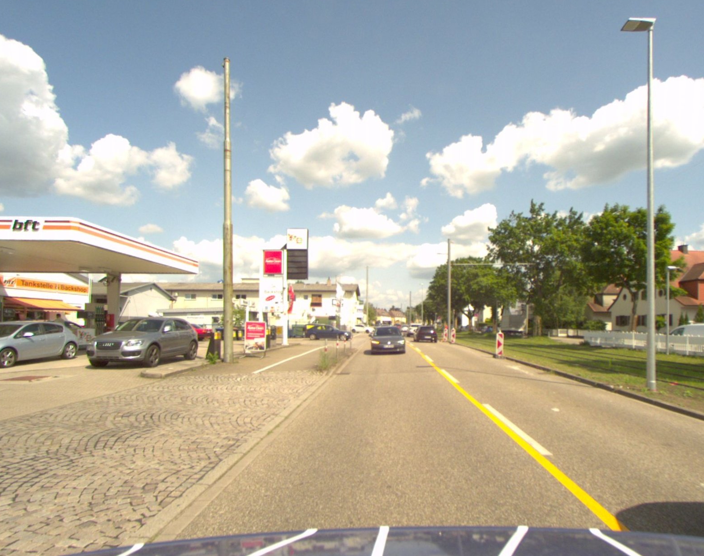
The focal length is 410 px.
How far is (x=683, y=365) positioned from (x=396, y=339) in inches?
521

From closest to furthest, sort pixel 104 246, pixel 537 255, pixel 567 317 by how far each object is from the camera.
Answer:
pixel 104 246 < pixel 537 255 < pixel 567 317

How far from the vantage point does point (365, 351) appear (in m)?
24.2

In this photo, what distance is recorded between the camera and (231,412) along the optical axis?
7741 millimetres

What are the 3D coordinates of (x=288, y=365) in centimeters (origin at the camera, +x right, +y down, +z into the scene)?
(-233, 333, 1545)

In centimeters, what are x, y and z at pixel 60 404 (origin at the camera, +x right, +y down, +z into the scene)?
(-588, 260, 862)

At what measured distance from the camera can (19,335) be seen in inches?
564

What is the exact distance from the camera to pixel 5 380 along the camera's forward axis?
39.4ft

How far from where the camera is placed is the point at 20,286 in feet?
88.9

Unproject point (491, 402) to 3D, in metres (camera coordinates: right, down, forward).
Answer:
(3.09, 2.72, 8.51)

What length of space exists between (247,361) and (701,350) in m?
20.7

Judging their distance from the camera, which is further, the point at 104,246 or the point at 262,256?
the point at 262,256

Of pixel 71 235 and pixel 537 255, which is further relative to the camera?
pixel 537 255

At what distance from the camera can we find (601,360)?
19.5 m

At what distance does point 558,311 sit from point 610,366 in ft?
138

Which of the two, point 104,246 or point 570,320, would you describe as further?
point 570,320

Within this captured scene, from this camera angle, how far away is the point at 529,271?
41.1 metres

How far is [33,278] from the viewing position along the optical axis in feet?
92.3

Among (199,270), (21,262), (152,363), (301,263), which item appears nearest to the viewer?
(152,363)

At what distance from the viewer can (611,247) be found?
24.9 meters

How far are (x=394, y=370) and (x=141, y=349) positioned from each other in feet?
27.3

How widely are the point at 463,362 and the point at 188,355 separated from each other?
11295 millimetres

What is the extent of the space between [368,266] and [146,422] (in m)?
71.1
